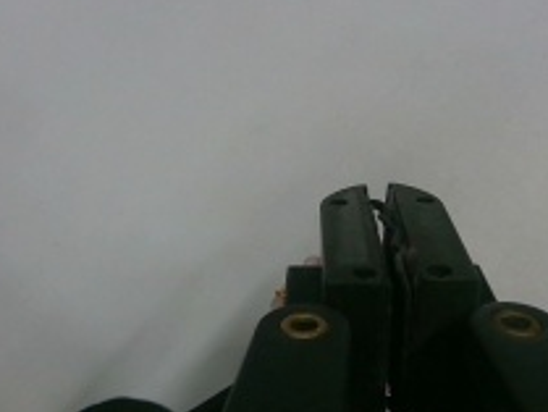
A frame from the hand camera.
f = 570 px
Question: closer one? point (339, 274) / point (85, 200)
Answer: point (339, 274)

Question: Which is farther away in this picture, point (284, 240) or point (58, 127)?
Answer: point (58, 127)

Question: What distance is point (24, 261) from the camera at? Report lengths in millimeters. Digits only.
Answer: 173

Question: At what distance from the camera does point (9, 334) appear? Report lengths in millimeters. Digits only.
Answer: 162

